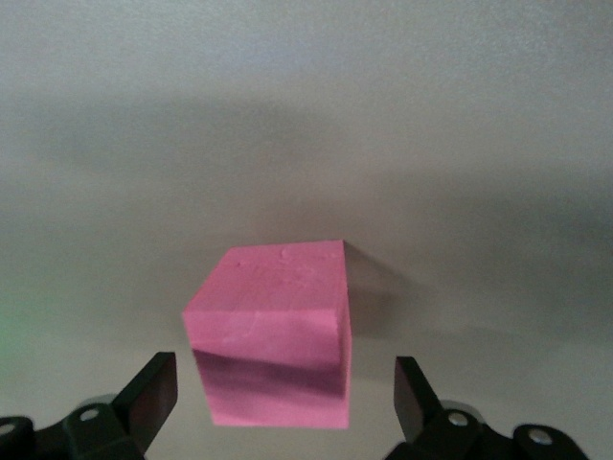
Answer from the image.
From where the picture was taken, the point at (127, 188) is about 18.6 cm away.
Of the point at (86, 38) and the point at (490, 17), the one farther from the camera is the point at (86, 38).
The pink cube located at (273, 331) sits 13.1 cm from the camera.
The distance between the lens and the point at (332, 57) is 15.0 cm.
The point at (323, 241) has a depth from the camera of 18.0 cm.
